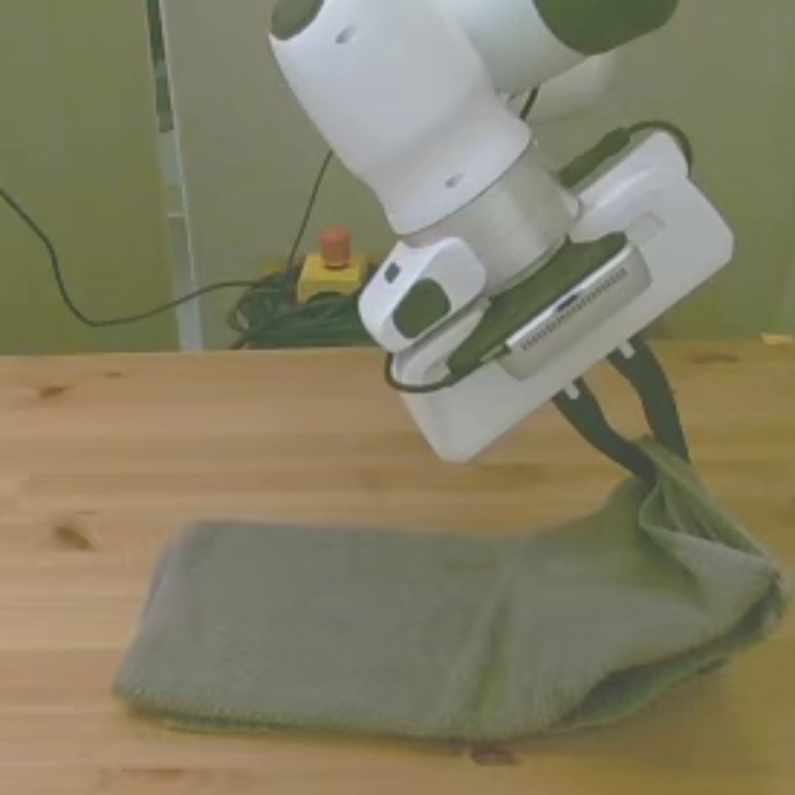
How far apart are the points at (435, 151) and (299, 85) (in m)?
0.075
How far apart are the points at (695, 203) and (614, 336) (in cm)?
8.1
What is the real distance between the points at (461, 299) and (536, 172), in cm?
7.3
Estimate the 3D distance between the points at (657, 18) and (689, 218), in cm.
10.5
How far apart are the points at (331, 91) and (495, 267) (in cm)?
12.1
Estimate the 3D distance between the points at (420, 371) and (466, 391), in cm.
3.2
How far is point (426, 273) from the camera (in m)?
0.587
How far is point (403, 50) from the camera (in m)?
0.538
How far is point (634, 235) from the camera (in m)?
0.610
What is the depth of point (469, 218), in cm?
56.9
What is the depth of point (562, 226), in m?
0.583
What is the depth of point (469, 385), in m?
0.626
